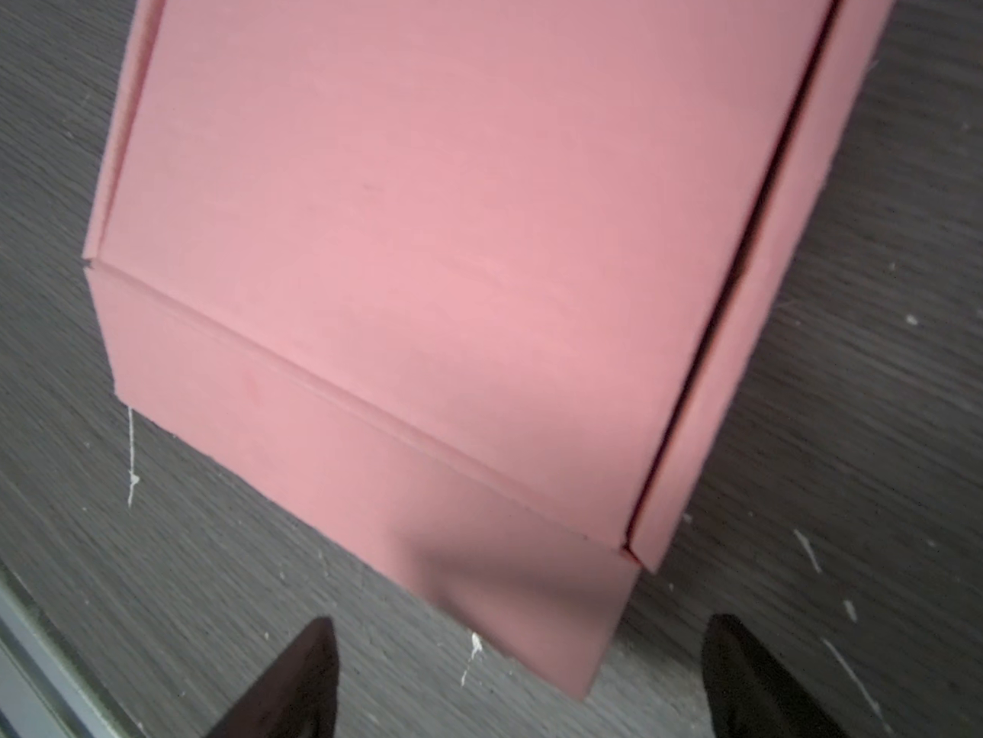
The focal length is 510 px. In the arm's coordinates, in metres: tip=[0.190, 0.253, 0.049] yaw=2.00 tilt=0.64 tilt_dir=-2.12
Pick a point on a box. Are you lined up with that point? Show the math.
Box: at (459, 204)
Going straight down, the gripper lands at: (526, 632)
Error right in the image: about -0.008 m
Error up in the image: about 0.075 m
Image right, in the arm's axes = (cos(yaw), sin(yaw)) = (cos(2.00), sin(2.00)) = (-0.416, 0.909)
Image up, in the arm's axes = (-sin(yaw), cos(yaw)) = (-0.909, -0.416)
Move = error right * image right + error up * image up = -0.008 * (-0.416, 0.909) + 0.075 * (-0.909, -0.416) = (-0.065, -0.038) m
Target = tip + move = (0.190, 0.253) + (-0.065, -0.038) = (0.125, 0.215) m
Length of the move = sqrt((-0.065)^2 + (-0.038)^2) = 0.075 m
Lined up (within 0.02 m)? 0.075 >= 0.02, so no
